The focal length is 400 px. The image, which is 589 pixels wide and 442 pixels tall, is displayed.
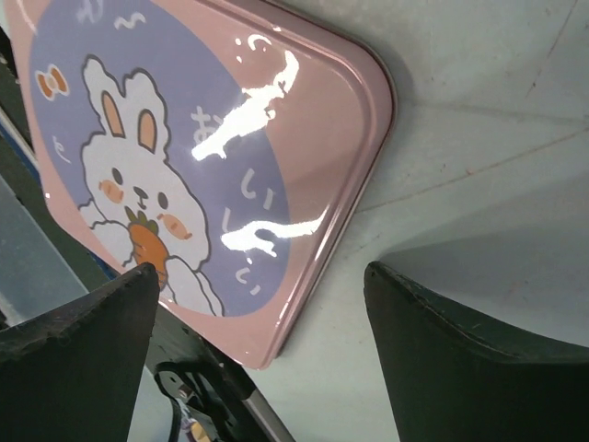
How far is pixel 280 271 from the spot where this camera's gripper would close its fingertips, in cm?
1.7

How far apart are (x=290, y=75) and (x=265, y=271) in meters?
0.084

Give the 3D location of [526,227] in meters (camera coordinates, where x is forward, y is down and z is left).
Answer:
(0.116, 0.002, -0.065)

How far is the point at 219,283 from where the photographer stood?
19.3 centimetres

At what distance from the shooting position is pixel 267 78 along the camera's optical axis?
12.0cm

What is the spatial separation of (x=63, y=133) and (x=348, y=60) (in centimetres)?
16.3

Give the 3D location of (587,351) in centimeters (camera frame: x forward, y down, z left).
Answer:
(7.5, 2.3, -5.2)

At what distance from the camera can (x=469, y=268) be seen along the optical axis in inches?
5.18

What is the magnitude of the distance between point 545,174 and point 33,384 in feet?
0.407

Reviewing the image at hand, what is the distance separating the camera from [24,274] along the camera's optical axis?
41.2cm

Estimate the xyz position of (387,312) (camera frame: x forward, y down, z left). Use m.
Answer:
(0.126, 0.029, -0.029)

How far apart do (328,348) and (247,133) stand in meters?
0.114

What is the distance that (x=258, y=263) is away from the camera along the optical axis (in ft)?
0.553

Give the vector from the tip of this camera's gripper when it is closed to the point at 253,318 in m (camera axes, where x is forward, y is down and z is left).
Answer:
(0.044, 0.029, 0.007)

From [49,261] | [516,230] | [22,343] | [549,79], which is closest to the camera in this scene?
[22,343]

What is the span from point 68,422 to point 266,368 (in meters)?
0.169

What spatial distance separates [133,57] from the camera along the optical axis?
0.144 metres

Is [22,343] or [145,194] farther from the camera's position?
[145,194]

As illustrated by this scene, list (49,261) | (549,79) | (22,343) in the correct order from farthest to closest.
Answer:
(49,261)
(549,79)
(22,343)

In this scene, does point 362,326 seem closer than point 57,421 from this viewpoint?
No

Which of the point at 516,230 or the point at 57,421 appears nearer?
the point at 57,421

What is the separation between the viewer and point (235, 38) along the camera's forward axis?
118 millimetres

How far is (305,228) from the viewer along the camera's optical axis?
0.145 meters

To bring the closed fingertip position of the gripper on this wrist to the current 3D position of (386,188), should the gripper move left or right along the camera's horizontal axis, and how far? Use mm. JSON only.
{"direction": "right", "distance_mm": 43}

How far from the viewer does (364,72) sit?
0.109 metres

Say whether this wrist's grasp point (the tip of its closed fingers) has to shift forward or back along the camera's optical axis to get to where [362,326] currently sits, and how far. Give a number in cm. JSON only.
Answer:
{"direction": "forward", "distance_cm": 2.4}

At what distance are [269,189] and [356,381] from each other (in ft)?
0.366
